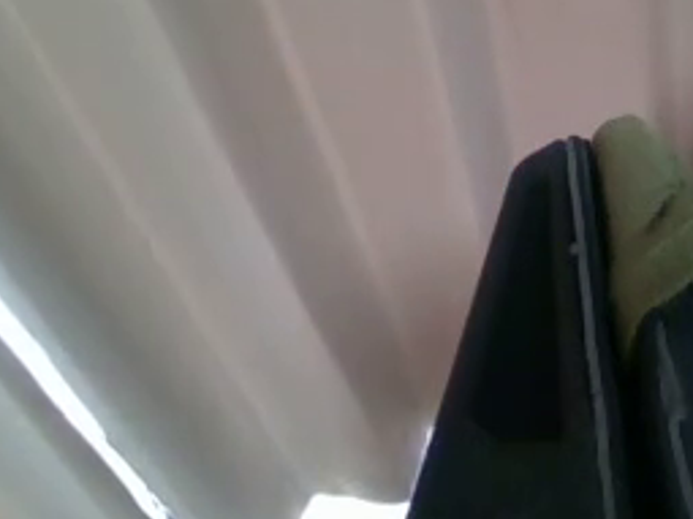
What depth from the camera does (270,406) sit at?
898 millimetres

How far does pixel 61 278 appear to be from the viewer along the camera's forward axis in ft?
2.375

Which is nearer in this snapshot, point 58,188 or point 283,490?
point 58,188

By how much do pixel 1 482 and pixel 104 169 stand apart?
0.328 metres

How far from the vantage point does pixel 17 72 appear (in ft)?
2.049

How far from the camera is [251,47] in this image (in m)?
0.669

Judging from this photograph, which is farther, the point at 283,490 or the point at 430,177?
the point at 283,490

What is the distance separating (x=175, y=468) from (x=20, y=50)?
43.5cm

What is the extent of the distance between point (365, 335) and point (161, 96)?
344 mm

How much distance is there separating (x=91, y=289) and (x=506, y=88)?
38.1 cm

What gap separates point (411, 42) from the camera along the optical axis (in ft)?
2.267

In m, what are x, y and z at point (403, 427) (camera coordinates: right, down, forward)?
(0.067, 0.184, 0.998)

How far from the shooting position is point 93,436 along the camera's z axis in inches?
32.64

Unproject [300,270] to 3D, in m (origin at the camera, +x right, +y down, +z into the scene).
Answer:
(-0.036, 0.007, 0.800)

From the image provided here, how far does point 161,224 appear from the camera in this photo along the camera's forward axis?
723 mm

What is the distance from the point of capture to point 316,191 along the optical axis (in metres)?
0.767

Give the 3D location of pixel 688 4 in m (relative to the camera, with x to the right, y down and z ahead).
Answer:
(0.325, -0.246, 0.790)

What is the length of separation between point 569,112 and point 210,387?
1.375ft

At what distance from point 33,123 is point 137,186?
82 mm

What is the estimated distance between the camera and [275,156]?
72.5 centimetres
